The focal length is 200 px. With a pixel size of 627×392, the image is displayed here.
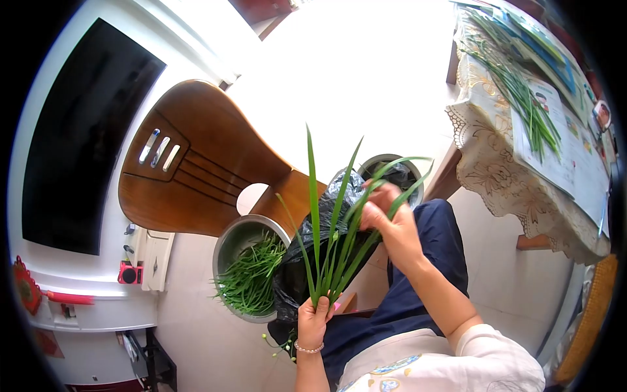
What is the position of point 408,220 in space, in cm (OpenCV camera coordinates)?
(12.0, 1.7, 24.6)

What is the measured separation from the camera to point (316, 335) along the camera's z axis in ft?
0.959

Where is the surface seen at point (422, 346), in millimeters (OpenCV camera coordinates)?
(209, 274, 289)

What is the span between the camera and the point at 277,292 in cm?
40.8

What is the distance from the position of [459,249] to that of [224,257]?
0.765 meters

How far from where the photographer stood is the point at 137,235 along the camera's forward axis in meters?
1.182

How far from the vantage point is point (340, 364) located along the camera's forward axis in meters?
0.384

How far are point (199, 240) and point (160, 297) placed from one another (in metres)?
1.197

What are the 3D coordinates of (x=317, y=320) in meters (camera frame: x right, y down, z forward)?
(0.000, 0.190, 0.302)

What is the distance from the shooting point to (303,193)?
2.213 feet

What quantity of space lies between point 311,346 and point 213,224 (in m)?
0.486

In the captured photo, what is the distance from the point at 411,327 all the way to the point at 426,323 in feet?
0.125

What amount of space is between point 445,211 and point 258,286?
58.3cm

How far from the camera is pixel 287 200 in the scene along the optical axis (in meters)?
0.673

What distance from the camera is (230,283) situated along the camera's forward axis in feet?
2.014

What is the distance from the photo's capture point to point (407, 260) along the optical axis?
0.238 m

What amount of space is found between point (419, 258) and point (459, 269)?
27.9cm

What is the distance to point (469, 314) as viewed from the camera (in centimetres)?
23.4
